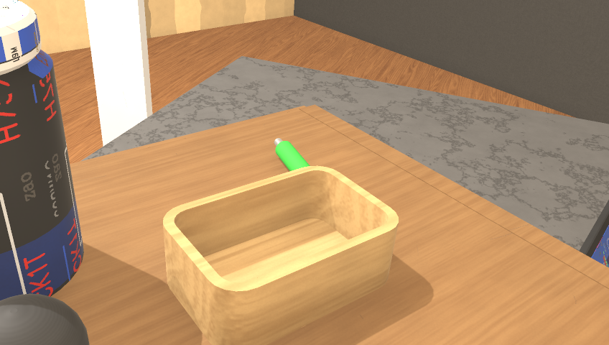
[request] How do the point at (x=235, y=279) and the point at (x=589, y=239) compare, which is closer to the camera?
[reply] the point at (x=235, y=279)
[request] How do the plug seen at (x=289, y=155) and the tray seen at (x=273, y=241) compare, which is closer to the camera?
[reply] the tray
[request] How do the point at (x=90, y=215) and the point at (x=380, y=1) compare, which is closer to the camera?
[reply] the point at (x=90, y=215)
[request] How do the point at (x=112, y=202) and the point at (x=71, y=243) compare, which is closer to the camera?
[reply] the point at (x=71, y=243)
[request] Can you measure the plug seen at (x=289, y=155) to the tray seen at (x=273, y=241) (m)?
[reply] 0.077 m
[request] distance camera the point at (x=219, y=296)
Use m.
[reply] 0.203 m
